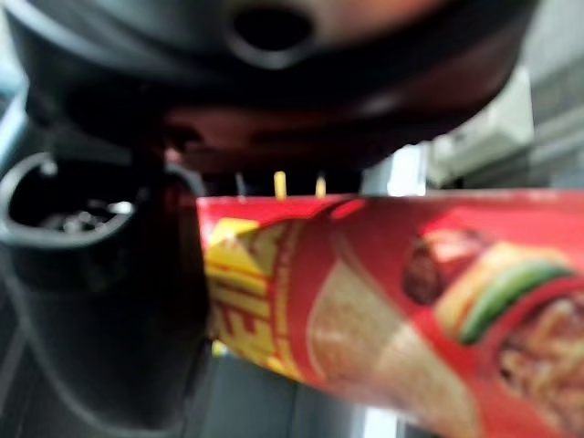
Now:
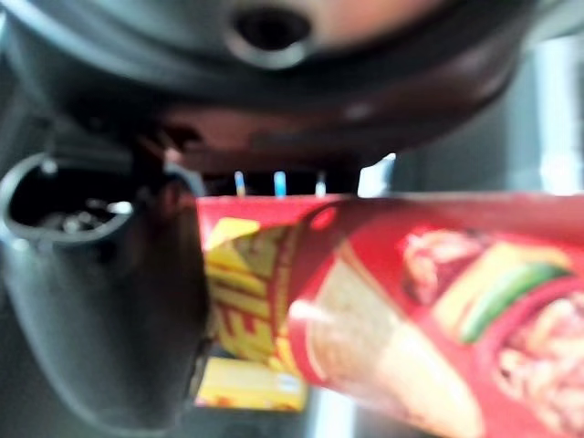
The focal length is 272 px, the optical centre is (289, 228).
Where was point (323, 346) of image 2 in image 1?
moved
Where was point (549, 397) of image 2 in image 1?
moved
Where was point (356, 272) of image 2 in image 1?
moved
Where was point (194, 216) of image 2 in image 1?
on the gripper
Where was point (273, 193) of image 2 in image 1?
moved
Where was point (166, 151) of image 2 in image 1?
on the gripper
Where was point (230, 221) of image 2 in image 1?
moved
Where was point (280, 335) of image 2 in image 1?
moved
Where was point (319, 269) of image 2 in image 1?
moved
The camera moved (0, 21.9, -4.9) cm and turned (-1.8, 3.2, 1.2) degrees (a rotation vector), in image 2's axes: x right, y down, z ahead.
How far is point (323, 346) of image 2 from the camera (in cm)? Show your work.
In image 1: it moved, so can't triangulate
Estimated depth ≈ 7.1 cm
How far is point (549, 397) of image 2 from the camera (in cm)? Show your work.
In image 1: it moved, so can't triangulate
Estimated depth ≈ 5.2 cm
